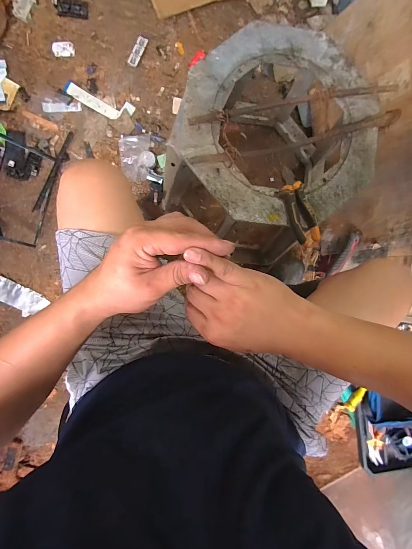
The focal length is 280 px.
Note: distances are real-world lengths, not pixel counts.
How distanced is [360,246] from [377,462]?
66.7 cm

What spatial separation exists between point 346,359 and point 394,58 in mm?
895

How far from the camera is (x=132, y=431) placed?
10.15 inches

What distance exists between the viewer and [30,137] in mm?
825

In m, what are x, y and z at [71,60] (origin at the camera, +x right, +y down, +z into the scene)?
(-0.416, -0.660, 0.860)

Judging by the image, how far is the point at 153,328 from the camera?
16.65 inches

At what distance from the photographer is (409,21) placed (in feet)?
2.308

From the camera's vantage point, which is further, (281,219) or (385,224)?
(385,224)

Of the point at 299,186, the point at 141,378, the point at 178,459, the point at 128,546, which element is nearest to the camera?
the point at 128,546

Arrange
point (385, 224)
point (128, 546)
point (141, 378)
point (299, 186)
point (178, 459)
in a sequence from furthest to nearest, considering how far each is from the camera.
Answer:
point (385, 224), point (299, 186), point (141, 378), point (178, 459), point (128, 546)

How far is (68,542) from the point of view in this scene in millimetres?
162

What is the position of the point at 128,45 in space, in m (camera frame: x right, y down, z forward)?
(-0.243, -0.718, 0.874)

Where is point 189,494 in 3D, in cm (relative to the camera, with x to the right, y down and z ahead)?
(-1.2, 16.0, 20.3)

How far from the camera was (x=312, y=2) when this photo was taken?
99.2 cm

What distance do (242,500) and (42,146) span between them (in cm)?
97.8

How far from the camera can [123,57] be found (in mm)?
878

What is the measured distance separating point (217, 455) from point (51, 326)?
186 millimetres

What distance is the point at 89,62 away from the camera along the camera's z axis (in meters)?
0.867

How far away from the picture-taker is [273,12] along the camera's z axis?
3.139ft

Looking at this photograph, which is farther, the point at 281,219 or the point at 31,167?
the point at 31,167

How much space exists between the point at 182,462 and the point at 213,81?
614 mm

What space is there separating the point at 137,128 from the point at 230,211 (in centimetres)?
54.3

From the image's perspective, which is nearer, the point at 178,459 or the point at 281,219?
the point at 178,459
